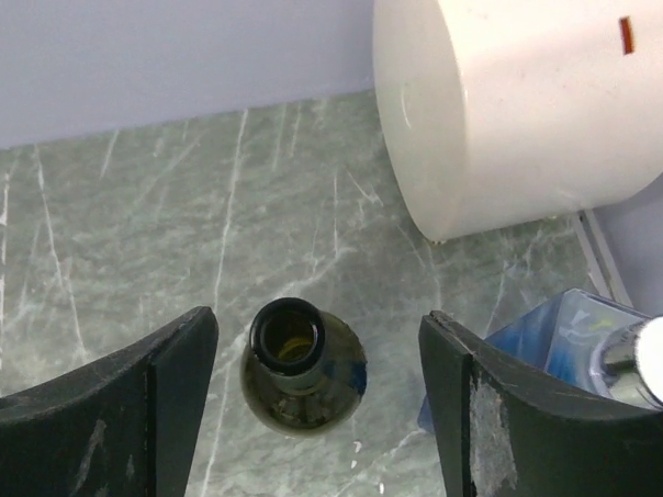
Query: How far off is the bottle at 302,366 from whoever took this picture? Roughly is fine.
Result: Around 7 in.
